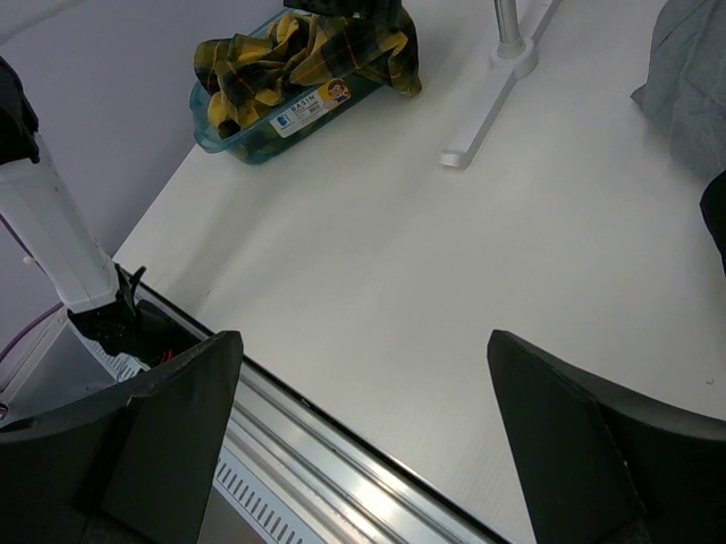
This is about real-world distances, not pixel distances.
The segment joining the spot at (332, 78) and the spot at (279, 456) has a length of 47 centimetres.
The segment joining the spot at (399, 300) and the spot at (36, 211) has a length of 38 centimetres.
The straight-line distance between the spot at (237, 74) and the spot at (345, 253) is 30 centimetres.
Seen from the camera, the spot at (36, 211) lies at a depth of 43 centimetres.
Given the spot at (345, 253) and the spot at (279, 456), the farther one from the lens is the spot at (345, 253).
